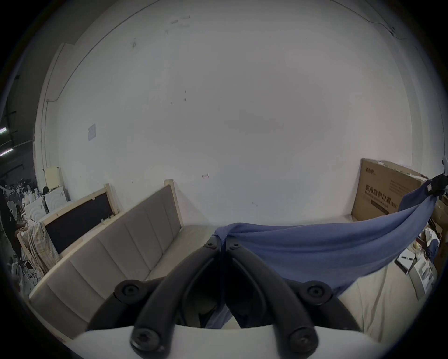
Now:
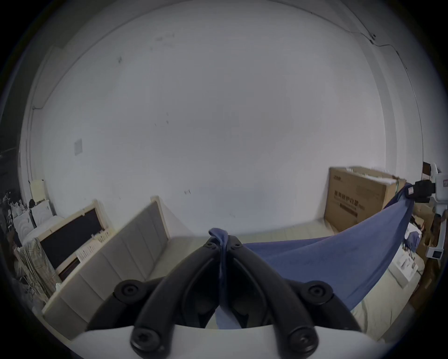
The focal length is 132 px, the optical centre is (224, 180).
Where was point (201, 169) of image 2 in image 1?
[221, 149]
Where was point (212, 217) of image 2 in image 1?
[231, 205]
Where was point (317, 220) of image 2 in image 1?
[344, 216]
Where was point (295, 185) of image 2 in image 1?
[325, 175]
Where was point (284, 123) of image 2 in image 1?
[316, 102]
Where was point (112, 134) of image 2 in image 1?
[126, 114]
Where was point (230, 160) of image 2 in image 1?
[255, 140]
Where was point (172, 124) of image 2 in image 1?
[190, 99]
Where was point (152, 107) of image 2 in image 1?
[168, 83]
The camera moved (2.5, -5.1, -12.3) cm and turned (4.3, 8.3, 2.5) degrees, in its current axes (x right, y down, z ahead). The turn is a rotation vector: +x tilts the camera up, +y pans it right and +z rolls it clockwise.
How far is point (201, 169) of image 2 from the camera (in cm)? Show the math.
Same point in image 1: (221, 149)
Lens distortion: small
With the camera's turn undone = (221, 149) rotated by (-4.3, -8.3, -2.5) degrees = (201, 160)
Shift in y = 160 − 169 = -9 px, too small to triangulate
Estimated depth ≈ 95.9 cm
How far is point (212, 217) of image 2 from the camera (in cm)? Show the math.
Same point in image 1: (231, 205)
Lens distortion: small
With the camera's turn undone = (231, 205) rotated by (-4.3, -8.3, -2.5) degrees = (213, 216)
Shift in x = 213 − 212 = 1 px, too small to triangulate
Estimated depth ≈ 104.3 cm
